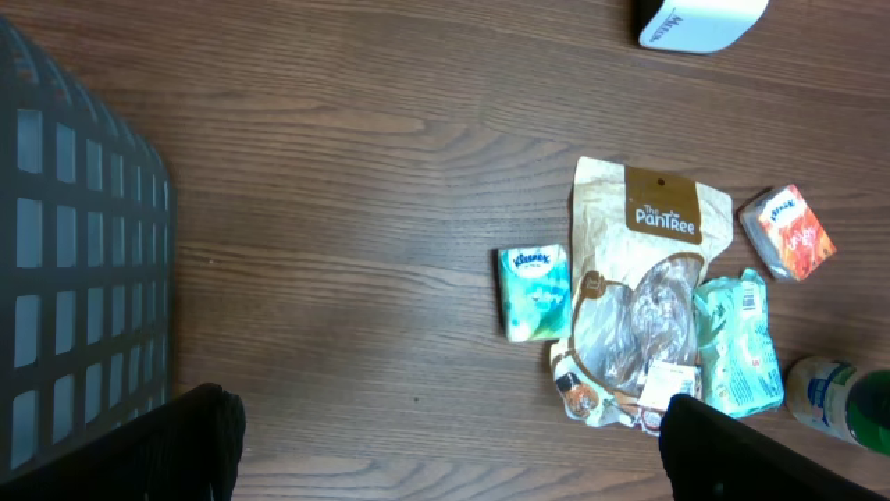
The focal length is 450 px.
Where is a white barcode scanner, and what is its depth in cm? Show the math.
Pixel: (697, 27)
Edge pixels: (644, 27), (750, 27)
Size in pixels = 750 - 644 = 106 px
True size: about 8.8 cm
Depth = focal length * true size / size in pixels = 450 * 8.8 / 106 = 37.4 cm
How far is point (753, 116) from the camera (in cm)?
42.8
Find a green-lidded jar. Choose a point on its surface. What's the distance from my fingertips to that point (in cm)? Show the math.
Where the fingertips would meet: pixel (443, 411), depth: about 9.5 cm
Green-lidded jar: pixel (839, 391), depth: about 37.7 cm
Ahead = object depth - fingertip depth = 37.7 - 9.5 = 28.2 cm
Right of the fingertips: about 33.1 cm
Down from the fingertips: about 8.4 cm
Total distance = sqrt(ahead^2 + right^2 + down^2) = sqrt(28.2^2 + 33.1^2 + 8.4^2) = 44.3 cm
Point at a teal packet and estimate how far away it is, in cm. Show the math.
Pixel: (743, 390)
Edge pixels: (722, 277), (747, 414)
Size in pixels = sqrt((747 - 722)^2 + (414 - 277)^2) = 139 px
True size: about 11.9 cm
Depth = focal length * true size / size in pixels = 450 * 11.9 / 139 = 38.5 cm
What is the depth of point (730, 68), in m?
0.426
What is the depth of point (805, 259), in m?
0.401
